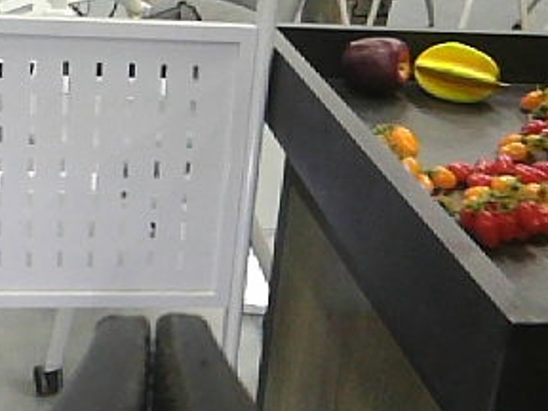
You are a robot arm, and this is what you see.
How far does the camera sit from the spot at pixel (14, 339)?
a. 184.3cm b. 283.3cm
a.
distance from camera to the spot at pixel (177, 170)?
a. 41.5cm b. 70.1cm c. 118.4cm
c.
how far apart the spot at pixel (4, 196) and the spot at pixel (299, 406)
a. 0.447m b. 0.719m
a.
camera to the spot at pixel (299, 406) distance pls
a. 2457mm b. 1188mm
b.
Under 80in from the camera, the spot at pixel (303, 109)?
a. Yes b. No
a.
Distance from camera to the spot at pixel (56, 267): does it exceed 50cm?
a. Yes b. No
a.
